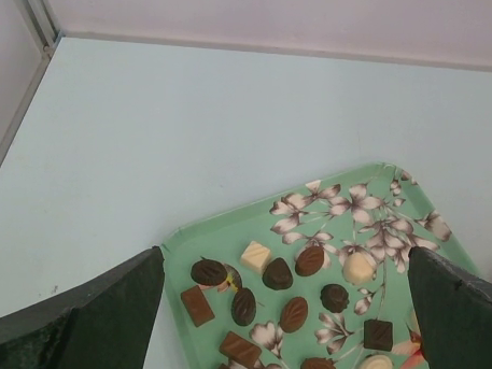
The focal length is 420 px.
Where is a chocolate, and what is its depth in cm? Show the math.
Position in the image: (194, 299)
Opposite edges: (189, 290), (205, 322)
Apparent span = √((205 − 189)² + (322 − 290)²) = 36 px
True span ≈ 3.4 cm
Depth = focal length × true span / apparent span = 420 × 3.4 / 36 = 39.7 cm
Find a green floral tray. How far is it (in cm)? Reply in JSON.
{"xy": [370, 210], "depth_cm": 48.5}
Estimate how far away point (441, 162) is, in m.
0.54
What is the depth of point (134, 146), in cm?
50.9
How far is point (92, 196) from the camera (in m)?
0.47
